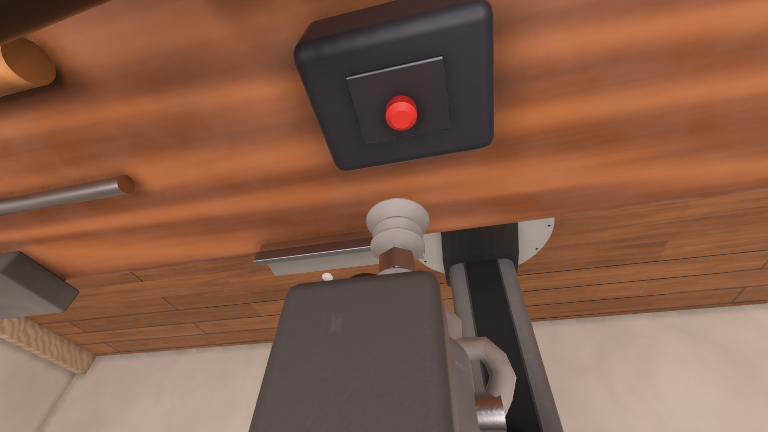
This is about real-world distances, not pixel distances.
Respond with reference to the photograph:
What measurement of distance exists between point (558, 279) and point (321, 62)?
1.70 metres

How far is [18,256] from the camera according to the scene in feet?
1.19

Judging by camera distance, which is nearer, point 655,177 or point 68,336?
point 655,177

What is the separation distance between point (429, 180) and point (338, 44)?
0.14 meters

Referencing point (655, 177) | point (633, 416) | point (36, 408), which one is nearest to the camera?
point (655, 177)

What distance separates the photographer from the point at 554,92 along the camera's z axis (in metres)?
0.23

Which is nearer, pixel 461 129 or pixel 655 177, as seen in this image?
pixel 461 129

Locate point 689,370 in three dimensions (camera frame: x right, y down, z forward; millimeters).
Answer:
(1390, 703, 1558)

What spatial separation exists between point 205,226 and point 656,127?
38.2cm

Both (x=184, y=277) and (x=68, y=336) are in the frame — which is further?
(x=68, y=336)

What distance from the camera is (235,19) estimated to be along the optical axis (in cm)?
20.3

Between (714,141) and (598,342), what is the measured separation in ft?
6.02

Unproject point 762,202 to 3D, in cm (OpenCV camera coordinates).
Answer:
(136.8, -4.9, 123.8)

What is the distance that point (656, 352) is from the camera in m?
1.64

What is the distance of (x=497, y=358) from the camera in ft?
0.29

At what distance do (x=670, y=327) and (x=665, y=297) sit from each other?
0.17m

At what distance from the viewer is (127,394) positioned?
2.12 meters

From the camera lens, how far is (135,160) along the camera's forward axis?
0.28m

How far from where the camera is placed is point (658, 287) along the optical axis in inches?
63.69

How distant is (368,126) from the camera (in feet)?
0.62

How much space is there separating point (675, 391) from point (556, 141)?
190.6cm

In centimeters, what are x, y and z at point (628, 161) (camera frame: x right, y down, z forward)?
(18.8, -4.2, 26.3)

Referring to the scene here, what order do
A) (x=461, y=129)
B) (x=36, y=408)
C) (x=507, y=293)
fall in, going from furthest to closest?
(x=36, y=408)
(x=507, y=293)
(x=461, y=129)
